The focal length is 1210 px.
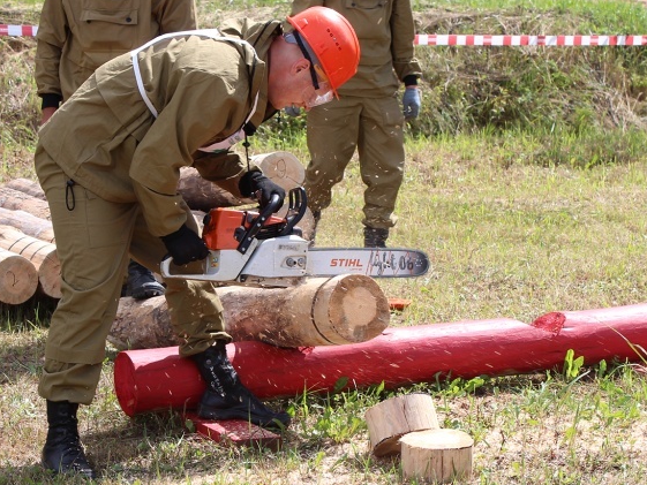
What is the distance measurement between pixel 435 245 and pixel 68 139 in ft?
15.8

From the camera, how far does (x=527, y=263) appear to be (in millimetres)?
8468

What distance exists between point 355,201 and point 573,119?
4.22 m

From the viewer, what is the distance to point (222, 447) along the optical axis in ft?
16.4

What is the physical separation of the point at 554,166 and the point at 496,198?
5.32 ft

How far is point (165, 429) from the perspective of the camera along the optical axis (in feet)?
17.2

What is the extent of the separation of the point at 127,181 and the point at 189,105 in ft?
1.59

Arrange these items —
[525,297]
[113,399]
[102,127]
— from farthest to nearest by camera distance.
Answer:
1. [525,297]
2. [113,399]
3. [102,127]

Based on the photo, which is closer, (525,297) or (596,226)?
(525,297)

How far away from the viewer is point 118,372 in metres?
5.20

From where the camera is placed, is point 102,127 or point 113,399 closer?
point 102,127

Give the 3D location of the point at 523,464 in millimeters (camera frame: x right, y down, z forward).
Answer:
(799, 894, 4882)

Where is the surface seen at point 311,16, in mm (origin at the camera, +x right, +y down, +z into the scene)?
(-43, -824, 4425)

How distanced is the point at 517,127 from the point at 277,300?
8725 millimetres

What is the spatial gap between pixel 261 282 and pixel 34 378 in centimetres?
160

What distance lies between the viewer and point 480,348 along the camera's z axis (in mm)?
5770

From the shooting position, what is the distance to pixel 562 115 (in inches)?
550

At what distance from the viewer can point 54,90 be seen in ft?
21.9

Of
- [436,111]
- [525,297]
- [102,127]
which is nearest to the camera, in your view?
[102,127]

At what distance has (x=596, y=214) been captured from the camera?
33.6 ft

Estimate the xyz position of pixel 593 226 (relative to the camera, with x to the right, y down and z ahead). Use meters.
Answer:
(2.16, -0.13, 9.82)

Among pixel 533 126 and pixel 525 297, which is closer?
pixel 525 297

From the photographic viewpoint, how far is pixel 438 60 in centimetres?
1392
